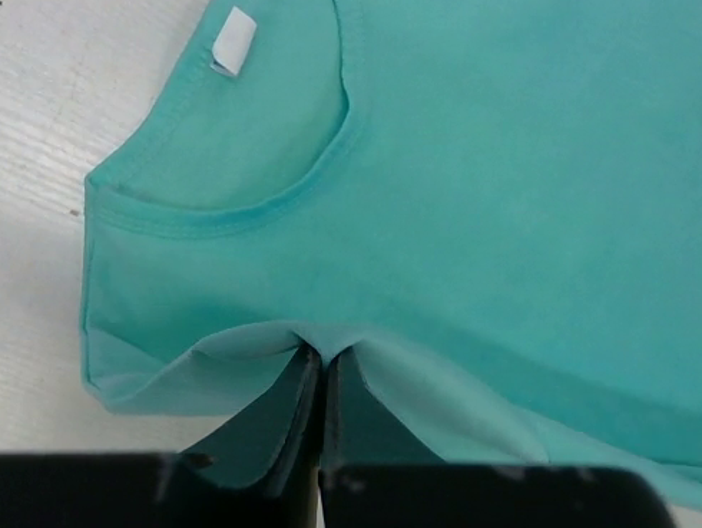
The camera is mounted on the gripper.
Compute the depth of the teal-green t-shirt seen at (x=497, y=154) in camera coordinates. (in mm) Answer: 323
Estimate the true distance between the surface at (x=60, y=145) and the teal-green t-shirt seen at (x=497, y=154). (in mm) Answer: 224
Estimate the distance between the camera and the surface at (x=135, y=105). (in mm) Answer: 255
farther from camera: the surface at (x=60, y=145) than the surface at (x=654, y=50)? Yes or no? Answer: no
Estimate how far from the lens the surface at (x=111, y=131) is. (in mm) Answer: 252
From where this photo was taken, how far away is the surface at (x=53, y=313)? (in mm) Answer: 245
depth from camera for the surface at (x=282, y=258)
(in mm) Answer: 280
